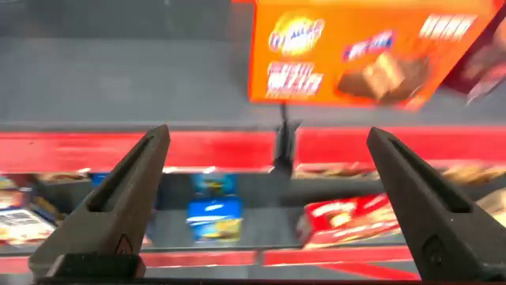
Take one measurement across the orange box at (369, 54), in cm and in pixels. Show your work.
Physical size: about 17.3 cm
Edges: (251, 54), (462, 54)
Size in the image = 462 - 251 = 211 px
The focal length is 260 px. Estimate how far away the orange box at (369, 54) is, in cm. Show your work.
Depth = focal length * physical size / size in the image = 260 * 17.3 / 211 = 21.3 cm
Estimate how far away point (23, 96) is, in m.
0.255
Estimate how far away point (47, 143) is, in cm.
23.0
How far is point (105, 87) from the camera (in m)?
0.265
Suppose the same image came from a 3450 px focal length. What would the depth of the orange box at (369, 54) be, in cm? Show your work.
Depth = focal length * physical size / size in the image = 3450 * 17.3 / 211 = 282.9 cm
